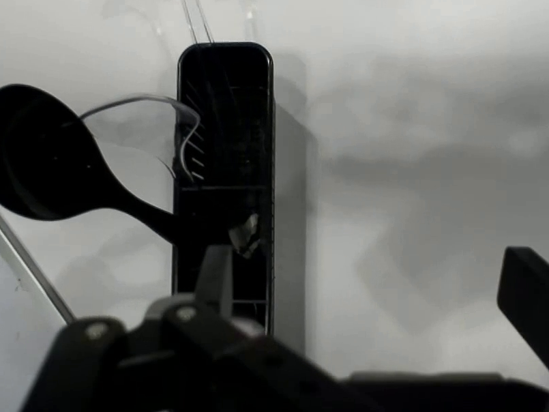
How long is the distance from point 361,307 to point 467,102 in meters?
0.19

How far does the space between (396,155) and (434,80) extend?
7.1cm

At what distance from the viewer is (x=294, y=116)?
1.408 feet

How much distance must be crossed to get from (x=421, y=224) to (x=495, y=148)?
8.8cm

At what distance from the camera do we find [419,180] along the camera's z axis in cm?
42.0

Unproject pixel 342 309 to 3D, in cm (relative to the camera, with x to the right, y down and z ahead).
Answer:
(5.6, 8.6, 41.8)

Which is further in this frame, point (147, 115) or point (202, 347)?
point (147, 115)

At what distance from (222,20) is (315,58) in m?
0.09

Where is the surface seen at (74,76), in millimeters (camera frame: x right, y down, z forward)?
(-175, -113, 438)

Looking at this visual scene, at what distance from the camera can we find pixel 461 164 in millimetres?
419

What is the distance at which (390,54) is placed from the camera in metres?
0.43

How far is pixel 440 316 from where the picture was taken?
41.3 cm

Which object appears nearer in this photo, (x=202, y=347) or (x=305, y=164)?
(x=202, y=347)

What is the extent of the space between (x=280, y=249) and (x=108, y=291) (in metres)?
0.15

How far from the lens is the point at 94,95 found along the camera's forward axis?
0.44 meters

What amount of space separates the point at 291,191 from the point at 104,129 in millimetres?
171

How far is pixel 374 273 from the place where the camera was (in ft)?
1.37

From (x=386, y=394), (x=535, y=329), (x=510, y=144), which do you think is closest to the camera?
(x=386, y=394)

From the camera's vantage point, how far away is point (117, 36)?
1.439 feet

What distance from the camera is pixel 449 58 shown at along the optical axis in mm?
424

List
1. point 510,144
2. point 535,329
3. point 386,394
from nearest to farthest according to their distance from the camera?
point 386,394
point 535,329
point 510,144

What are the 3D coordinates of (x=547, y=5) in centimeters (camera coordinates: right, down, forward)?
(22.8, -16.7, 42.1)

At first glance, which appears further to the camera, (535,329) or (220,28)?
(220,28)
